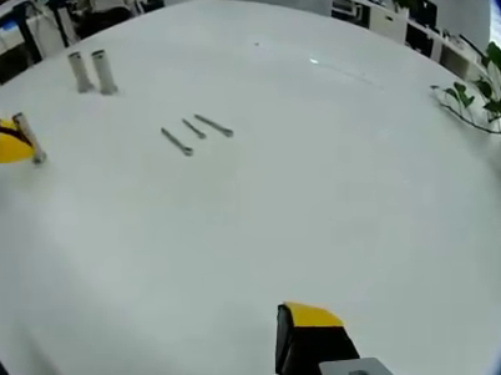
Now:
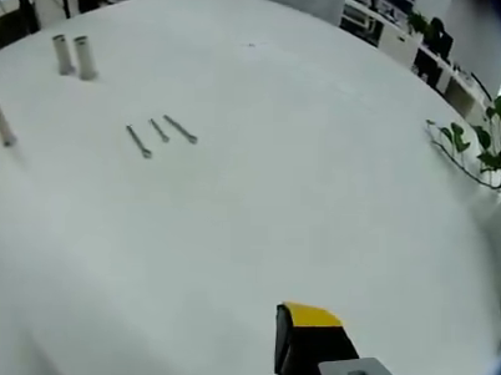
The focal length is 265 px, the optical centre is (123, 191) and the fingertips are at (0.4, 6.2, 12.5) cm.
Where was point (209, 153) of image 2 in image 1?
[244, 147]
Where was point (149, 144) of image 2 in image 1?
[188, 142]
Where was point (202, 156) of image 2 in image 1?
[238, 150]
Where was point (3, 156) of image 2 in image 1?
[35, 173]
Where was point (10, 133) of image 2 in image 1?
[40, 150]
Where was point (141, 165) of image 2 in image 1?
[183, 163]
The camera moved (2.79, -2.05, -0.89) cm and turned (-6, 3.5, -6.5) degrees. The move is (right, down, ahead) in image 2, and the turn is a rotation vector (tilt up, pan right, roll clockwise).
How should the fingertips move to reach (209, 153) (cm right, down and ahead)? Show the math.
Match in image 1: (244, 147)
Lens distortion: too large to triangulate
Depth by eye ≈ 24.6 cm
Right of the camera ≈ 8.4 cm
Down from the camera ≈ -3.6 cm
From the fingertips = (right, down, depth) - fingertips = (8.4, -3.6, 24.6) - (0.4, 6.2, 12.5) = (8.0, -9.8, 12.1) cm
Would closing now pinch that exact spot? no
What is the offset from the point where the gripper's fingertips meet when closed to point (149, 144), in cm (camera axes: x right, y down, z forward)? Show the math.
Match in image 1: (188, 142)
Lens distortion: small
Without the rotation = (188, 142) rotated by (6, -3.5, 6.5) degrees = (179, 120)
Disparity in x = 179 - 149 = 30 px
Pixels from centre = 179 - 123 = 56 px
Depth = (focal length · move right - pixels from centre · move ahead) / disparity = (265 · 2.79 - 56 · (-0.89)) / 30 = (739.35 - (-49.84)) / 30 = 789.19 / 30 = 26.3 cm
Right of the camera = (x - centre x) · depth / focal length = (149 - 123) · 26.3 / 265 = 2.6 cm
Down from the camera = (y - centre y) · depth / focal length = (144 - 191) · 26.3 / 265 = -4.7 cm
From the fingertips = (right, down, depth) - fingertips = (2.6, -4.7, 26.3) - (0.4, 6.2, 12.5) = (2.2, -10.9, 13.8) cm
Would closing now pinch that exact spot? no
